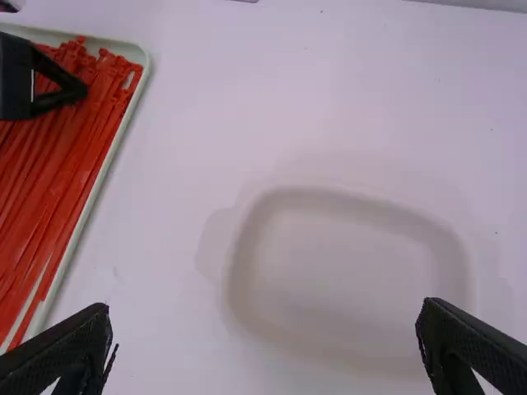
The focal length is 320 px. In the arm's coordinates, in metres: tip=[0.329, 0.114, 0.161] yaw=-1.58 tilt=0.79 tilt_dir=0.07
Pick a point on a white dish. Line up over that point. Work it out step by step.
White dish: at (346, 272)
Going straight down, the gripper lands at: (284, 314)
Gap right in the picture ≈ 0.056 m
Gap up in the picture ≈ 0.036 m
Picture right, in the arm's axes = (cos(yaw), sin(yaw)) = (cos(-1.58), sin(-1.58)) = (-0.009, -1.000)
Picture up, in the arm's axes = (-sin(yaw), cos(yaw)) = (1.000, -0.009)
Move = gap right × picture right + gap up × picture up = 0.056 × (-0.009, -1.000) + 0.036 × (1.000, -0.009) = (0.035, -0.056) m
Target = tip + move = (0.329, 0.114) + (0.035, -0.056) = (0.364, 0.058) m
Distance to move = √(0.035² + (-0.056)²) = 0.066 m
Lined up before the move (within 0.02 m)? 0.066 ≥ 0.02, so no
